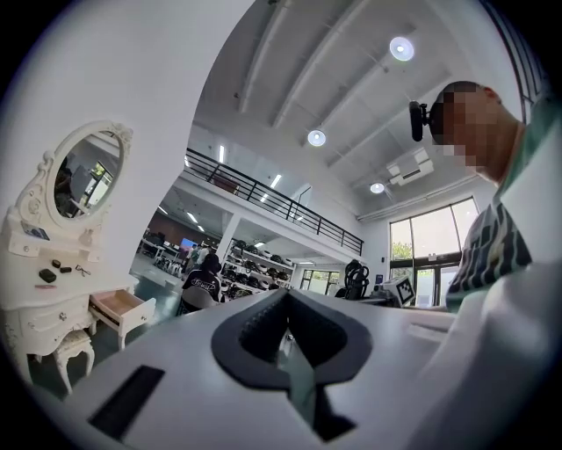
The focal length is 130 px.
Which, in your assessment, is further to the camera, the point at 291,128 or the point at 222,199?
the point at 291,128

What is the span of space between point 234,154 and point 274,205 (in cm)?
314.6

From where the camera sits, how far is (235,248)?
329.2cm

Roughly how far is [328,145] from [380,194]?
10.833 ft

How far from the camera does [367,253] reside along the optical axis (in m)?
5.13

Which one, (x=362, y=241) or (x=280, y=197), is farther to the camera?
(x=362, y=241)

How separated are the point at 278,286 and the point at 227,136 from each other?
5.56m

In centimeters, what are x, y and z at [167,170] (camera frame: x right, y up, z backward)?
(-130.6, 60.5, -115.1)

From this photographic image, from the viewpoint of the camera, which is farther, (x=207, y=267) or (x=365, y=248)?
(x=365, y=248)

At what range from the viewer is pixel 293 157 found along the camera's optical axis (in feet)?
16.35

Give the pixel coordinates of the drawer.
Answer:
[122,308]

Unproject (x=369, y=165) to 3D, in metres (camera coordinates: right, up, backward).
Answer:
(3.353, 2.272, -4.415)

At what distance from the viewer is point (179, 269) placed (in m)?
4.46

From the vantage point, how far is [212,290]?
140.2cm

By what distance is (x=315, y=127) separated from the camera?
4.14 meters

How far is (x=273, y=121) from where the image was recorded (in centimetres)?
433.1

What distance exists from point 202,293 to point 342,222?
17.789ft

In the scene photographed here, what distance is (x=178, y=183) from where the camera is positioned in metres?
2.96
